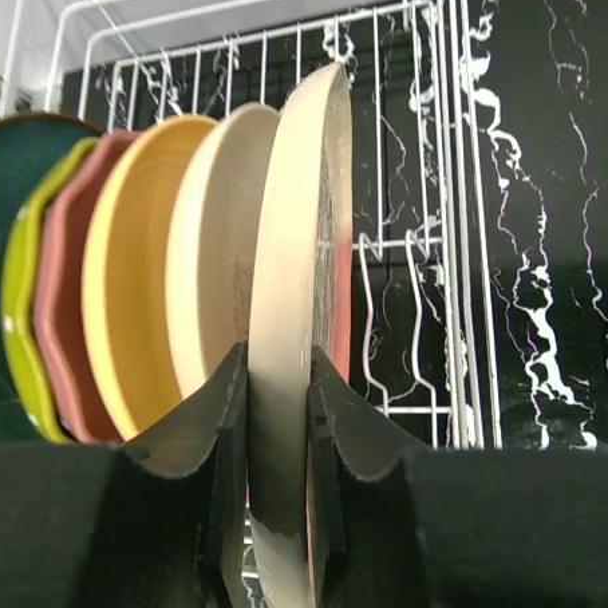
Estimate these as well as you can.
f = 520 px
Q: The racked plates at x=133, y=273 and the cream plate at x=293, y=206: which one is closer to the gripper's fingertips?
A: The cream plate
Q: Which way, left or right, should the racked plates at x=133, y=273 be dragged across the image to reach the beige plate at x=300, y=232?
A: Right
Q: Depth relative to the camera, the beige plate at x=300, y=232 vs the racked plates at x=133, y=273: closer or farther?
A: Closer
